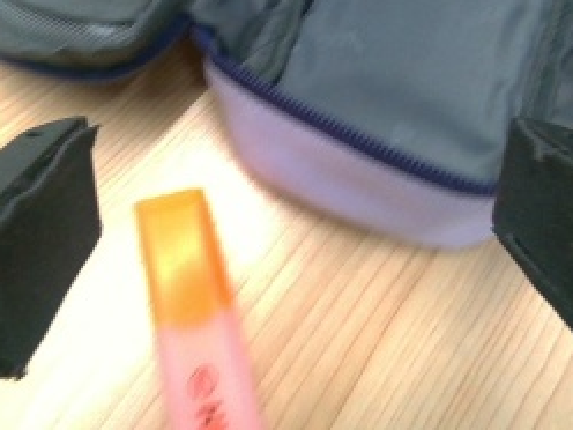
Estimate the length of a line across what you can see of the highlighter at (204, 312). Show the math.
Physical size: about 2.4 cm
Edge pixels: (153, 322), (235, 307)
Apparent size = sqrt((235 - 153)^2 + (322 - 307)^2) = 83 px
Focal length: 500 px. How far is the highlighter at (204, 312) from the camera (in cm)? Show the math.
Depth = focal length * physical size / apparent size = 500 * 2.4 / 83 = 14.5 cm
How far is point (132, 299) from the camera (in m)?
0.159
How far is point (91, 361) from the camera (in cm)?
15.1
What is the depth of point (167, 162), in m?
0.177
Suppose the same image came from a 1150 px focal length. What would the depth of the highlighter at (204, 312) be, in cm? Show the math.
Depth = focal length * physical size / apparent size = 1150 * 2.4 / 83 = 33.3 cm
